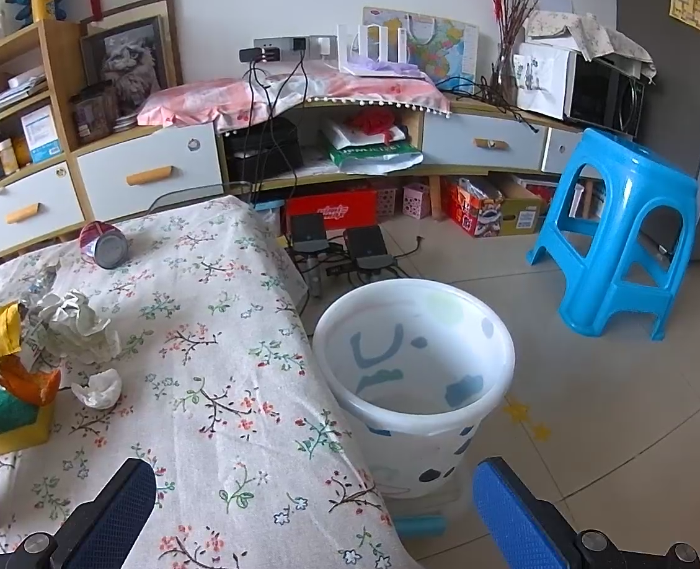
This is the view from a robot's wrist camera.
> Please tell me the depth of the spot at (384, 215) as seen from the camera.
roughly 1.233 metres
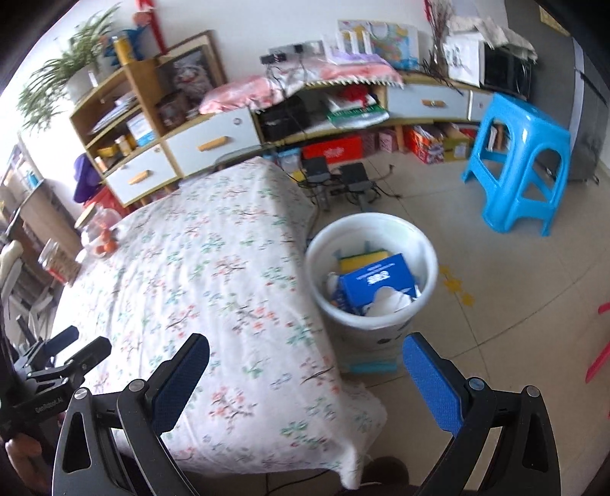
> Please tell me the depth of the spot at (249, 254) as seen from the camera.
roughly 0.345 metres
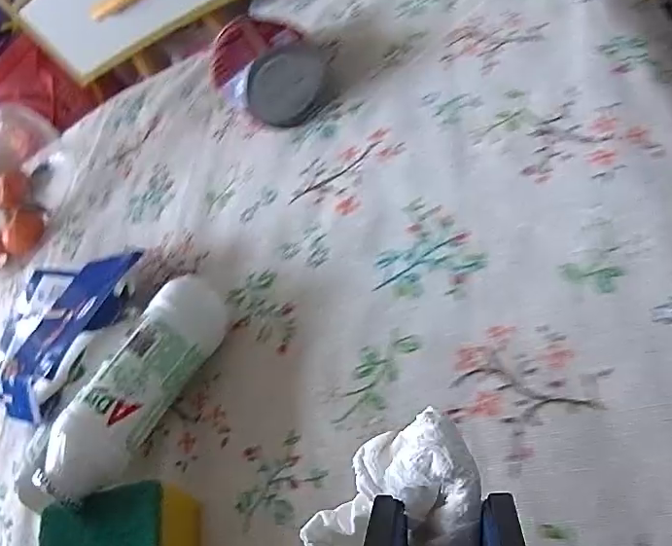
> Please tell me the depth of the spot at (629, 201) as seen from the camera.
roughly 0.210 metres
